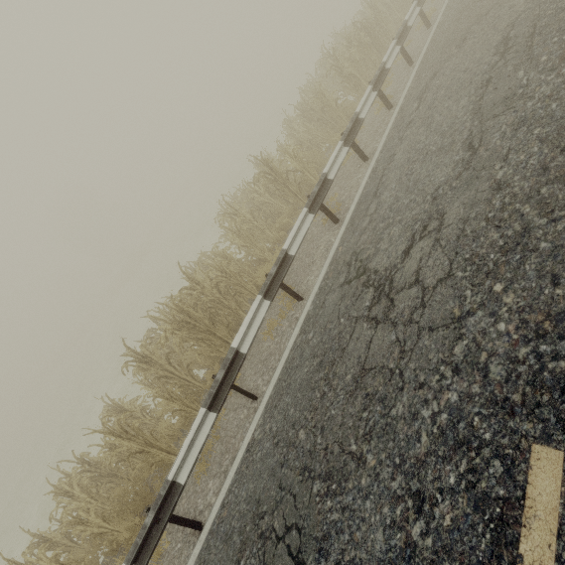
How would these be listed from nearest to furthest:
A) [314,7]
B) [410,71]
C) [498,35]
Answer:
[498,35]
[410,71]
[314,7]

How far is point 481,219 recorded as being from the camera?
12.2 feet

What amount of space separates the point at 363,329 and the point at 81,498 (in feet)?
22.6

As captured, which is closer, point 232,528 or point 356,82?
point 232,528

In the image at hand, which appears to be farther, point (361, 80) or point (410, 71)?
point (361, 80)

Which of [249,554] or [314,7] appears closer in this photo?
[249,554]

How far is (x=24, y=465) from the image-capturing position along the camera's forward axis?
25.5 m

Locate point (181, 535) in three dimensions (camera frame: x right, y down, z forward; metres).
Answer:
(-1.58, 3.95, 4.91)

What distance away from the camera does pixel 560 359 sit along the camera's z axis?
2358mm

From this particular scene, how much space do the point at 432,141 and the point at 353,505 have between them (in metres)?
5.61

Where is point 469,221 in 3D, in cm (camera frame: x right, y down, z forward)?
(224, -73, 383)

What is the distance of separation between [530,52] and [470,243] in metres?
3.68

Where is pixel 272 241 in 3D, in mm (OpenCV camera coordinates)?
(-297, -1201, 9421)

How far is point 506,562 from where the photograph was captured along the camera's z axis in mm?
1963

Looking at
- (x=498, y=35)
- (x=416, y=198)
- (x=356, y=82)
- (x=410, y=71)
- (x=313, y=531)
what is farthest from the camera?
(x=356, y=82)

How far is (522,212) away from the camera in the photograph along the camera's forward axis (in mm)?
3335

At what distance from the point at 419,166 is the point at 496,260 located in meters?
2.81

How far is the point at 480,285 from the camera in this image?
127 inches

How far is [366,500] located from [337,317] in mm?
2421
